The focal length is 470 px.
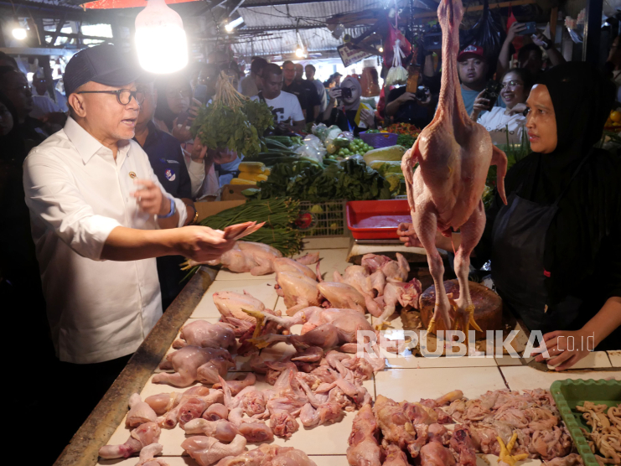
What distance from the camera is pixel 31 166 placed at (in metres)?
2.26

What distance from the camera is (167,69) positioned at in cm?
277

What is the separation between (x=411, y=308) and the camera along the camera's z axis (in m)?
3.01

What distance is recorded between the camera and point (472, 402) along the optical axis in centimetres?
215

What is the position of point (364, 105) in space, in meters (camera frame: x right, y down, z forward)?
(1.17, -2.74, 10.00)

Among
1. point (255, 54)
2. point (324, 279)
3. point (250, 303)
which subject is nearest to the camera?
point (250, 303)

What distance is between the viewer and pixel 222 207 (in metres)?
4.58

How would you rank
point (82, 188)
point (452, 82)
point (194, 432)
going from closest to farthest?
point (452, 82), point (194, 432), point (82, 188)

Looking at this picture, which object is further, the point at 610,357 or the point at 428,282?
the point at 428,282

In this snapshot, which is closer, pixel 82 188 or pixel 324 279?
pixel 82 188

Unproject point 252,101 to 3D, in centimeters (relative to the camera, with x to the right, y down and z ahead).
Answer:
(-63, -144, 510)

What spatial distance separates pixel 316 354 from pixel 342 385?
0.33 m

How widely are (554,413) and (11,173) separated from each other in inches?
174

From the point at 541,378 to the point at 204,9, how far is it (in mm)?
4275

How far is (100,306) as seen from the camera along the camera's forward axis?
2.66 meters

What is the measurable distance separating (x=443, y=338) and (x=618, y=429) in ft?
2.98

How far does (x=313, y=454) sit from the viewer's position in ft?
6.40

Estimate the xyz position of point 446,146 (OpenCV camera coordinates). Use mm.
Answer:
(432, -276, 1482)

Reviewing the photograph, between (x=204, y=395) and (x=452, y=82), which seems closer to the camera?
(x=452, y=82)

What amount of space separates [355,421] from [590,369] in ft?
4.24

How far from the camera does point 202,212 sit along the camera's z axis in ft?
15.0

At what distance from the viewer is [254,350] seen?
2.73 m

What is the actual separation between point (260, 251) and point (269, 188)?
0.91 m
